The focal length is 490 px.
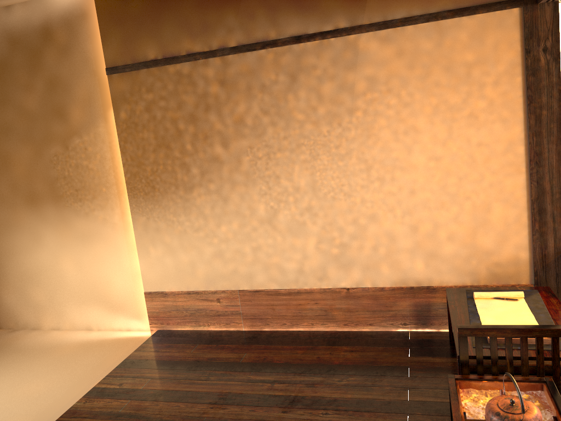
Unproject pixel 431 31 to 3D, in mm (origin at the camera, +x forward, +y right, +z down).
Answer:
(2967, 922, -1007)

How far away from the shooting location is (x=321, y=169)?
130 inches

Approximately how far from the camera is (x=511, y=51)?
9.43 ft

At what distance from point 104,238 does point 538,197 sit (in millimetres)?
3167

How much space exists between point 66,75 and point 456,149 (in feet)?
9.54

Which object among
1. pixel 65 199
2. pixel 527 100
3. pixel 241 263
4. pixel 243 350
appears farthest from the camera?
pixel 65 199

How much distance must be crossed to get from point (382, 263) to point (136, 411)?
5.85 feet

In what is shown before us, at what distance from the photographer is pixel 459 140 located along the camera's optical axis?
9.97ft

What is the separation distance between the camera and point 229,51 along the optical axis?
3.30 m

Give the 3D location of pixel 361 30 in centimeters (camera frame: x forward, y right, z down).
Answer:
(306, 51, -104)

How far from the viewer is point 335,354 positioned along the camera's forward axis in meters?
3.13

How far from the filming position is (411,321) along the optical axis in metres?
3.32

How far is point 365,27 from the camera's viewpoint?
3047mm

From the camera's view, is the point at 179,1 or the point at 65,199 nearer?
the point at 179,1

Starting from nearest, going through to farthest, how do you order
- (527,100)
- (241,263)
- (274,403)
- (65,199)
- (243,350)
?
(274,403) → (527,100) → (243,350) → (241,263) → (65,199)

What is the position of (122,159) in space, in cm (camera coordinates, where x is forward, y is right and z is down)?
(369, -120, -28)

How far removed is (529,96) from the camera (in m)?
2.88

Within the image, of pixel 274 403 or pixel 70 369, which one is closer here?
pixel 274 403

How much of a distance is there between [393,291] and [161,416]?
65.5 inches

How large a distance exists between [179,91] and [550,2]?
239 cm

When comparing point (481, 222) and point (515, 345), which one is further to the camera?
point (481, 222)

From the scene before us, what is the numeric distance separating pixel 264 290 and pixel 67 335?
1811mm

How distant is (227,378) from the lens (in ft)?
9.84
